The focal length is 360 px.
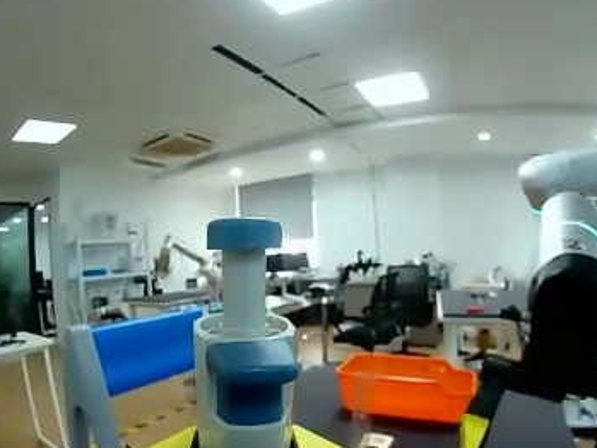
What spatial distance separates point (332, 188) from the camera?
234.47 inches

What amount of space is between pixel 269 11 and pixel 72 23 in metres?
1.235

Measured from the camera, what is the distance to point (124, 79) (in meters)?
2.591

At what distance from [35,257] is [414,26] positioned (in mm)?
5876

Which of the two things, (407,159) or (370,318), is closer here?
(370,318)

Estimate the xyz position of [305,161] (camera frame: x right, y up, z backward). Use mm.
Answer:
(118, 939, -5415)

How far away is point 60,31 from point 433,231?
499.4cm

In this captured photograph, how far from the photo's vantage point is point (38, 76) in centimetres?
214.0

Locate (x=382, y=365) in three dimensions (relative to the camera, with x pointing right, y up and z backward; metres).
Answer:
(0.203, -0.318, -0.786)

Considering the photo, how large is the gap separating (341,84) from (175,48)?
59.89 inches

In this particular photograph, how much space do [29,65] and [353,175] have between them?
474.3 centimetres

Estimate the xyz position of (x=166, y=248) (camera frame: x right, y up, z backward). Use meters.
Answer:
(-1.111, -0.192, -2.942)

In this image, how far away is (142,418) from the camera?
208.8cm

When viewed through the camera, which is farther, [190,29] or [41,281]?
[41,281]

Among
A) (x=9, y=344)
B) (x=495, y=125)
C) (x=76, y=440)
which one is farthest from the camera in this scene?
(x=495, y=125)

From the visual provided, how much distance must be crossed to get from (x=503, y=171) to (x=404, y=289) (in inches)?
110.15

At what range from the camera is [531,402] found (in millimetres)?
629

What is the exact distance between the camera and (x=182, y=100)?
10.432 feet

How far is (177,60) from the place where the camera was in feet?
8.231

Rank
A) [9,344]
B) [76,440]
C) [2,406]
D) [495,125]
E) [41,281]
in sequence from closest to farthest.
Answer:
[76,440]
[9,344]
[2,406]
[495,125]
[41,281]

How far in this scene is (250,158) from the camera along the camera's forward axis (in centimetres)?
496.6

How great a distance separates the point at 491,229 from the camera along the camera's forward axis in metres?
4.759
